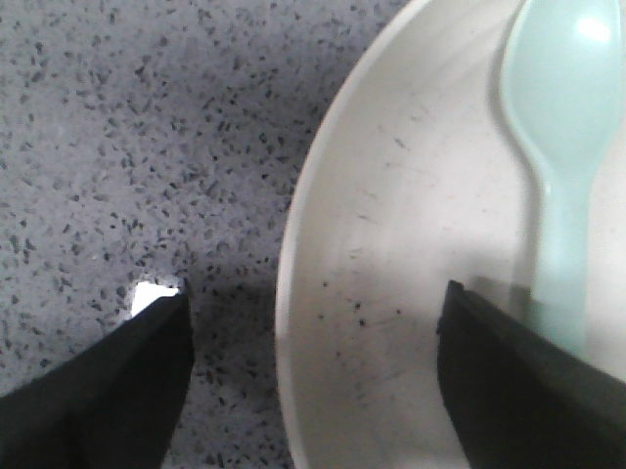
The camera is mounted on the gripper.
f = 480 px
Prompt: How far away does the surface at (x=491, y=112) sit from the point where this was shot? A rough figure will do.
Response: 0.13 m

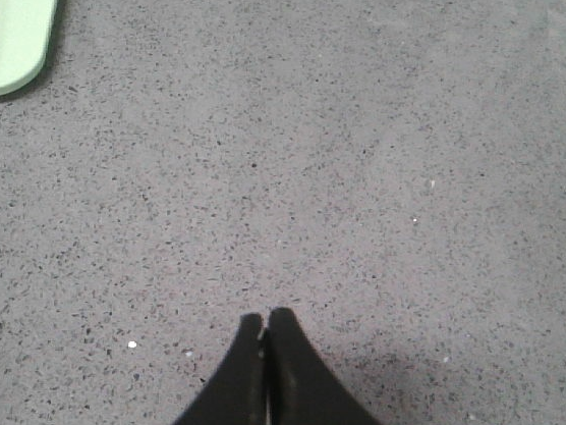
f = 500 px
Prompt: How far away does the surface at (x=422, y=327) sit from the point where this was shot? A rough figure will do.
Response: 0.27 m

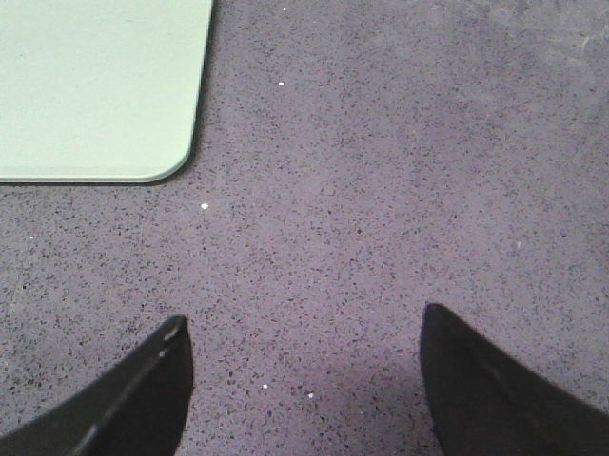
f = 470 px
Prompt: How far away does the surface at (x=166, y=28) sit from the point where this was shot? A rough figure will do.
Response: 0.46 m

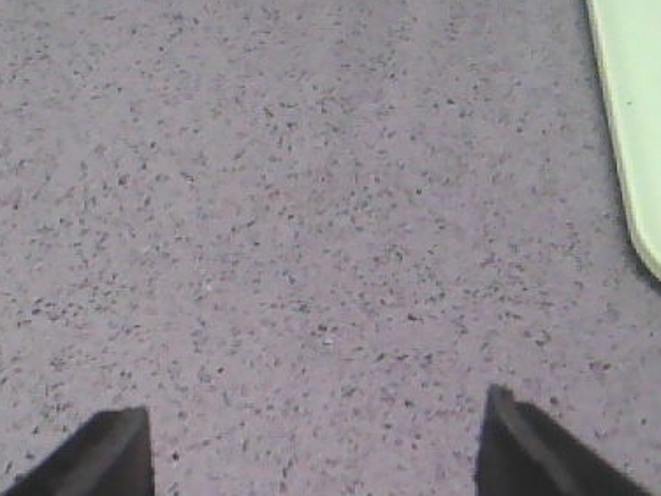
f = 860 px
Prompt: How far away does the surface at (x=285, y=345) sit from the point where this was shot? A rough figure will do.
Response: 0.28 m

